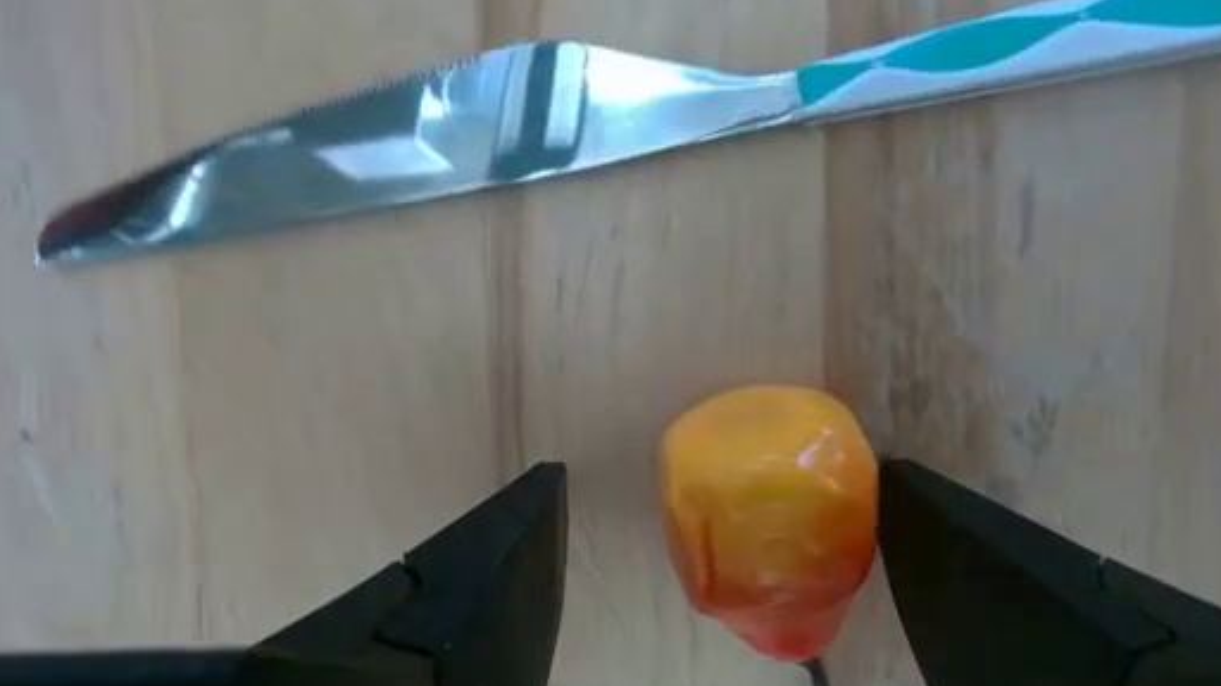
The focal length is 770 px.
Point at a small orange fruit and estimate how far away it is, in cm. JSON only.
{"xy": [767, 448], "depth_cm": 9.1}
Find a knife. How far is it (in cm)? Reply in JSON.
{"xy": [543, 108], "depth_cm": 10.3}
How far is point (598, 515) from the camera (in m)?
0.112
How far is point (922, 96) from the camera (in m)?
0.097
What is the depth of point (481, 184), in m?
0.105
